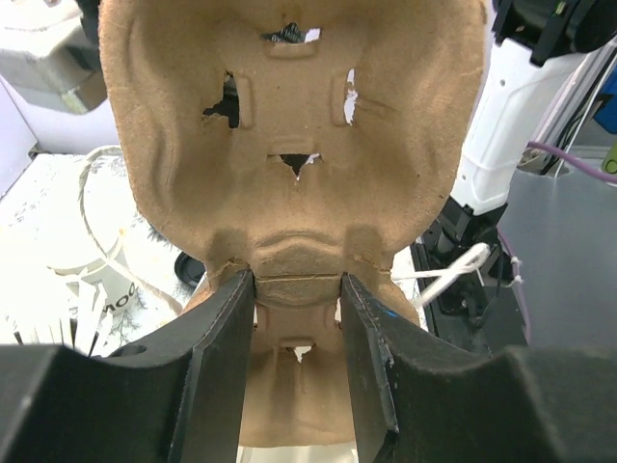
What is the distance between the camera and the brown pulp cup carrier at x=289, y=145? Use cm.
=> 14.8
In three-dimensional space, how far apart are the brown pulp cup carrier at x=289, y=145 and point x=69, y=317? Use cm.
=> 29.8
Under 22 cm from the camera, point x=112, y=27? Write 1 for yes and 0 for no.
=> 1
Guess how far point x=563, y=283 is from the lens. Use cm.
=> 57.1
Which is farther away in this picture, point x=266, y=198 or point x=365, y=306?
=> point x=266, y=198
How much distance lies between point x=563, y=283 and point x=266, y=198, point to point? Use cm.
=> 60.2
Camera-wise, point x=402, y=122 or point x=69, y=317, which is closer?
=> point x=402, y=122
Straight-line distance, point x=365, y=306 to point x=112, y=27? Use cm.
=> 9.8
